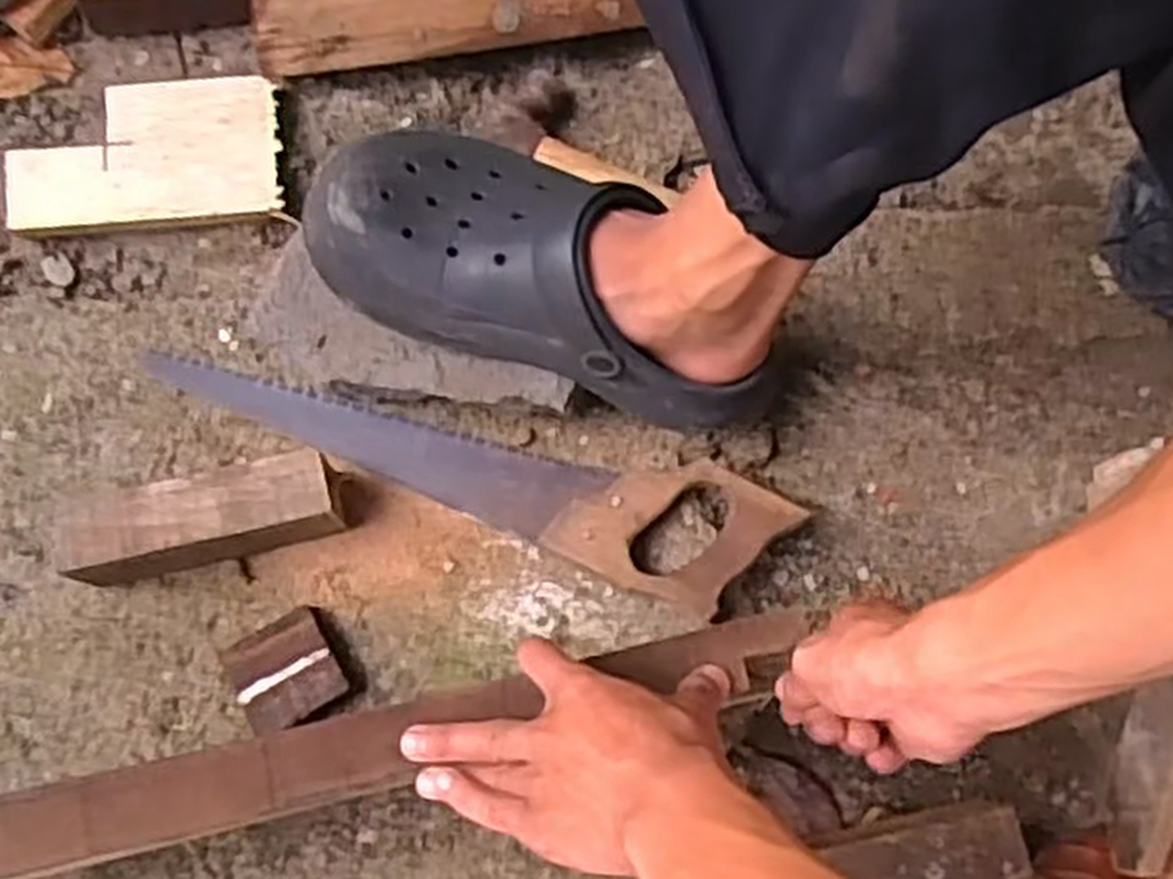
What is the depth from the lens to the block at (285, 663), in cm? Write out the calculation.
Opposite edges: (234, 700), (331, 645)
True size across the line of sight ≈ 6.6 cm
Size in the image = sqrt((331 - 234)^2 + (700 - 645)^2) = 112 px
Focal length ≈ 1120 px
Depth = focal length * true size / size in the image = 1120 * 6.6 / 112 = 66.0 cm
